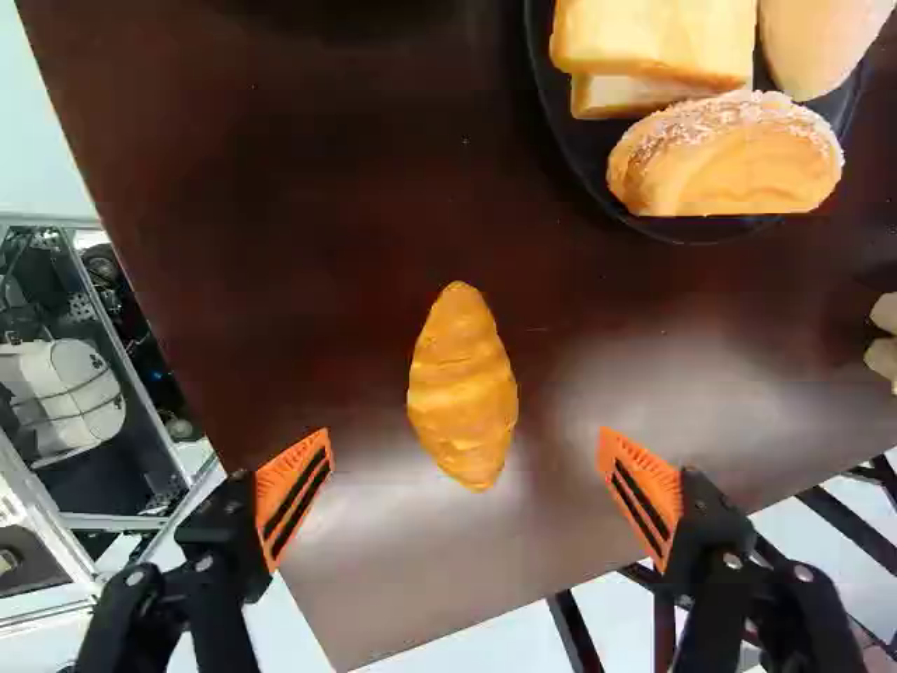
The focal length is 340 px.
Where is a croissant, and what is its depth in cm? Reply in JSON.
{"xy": [463, 386], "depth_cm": 18.7}
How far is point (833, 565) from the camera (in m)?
1.92
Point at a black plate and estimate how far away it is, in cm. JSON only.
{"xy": [586, 143], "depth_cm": 19.6}
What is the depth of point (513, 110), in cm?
18.8
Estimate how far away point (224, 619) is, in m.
0.09
